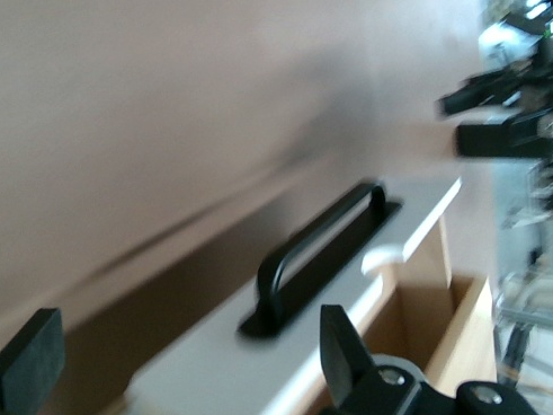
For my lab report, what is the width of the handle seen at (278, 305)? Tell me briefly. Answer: 3.8 cm wide.
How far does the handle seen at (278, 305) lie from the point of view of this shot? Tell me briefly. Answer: I'd say 27.0 cm.
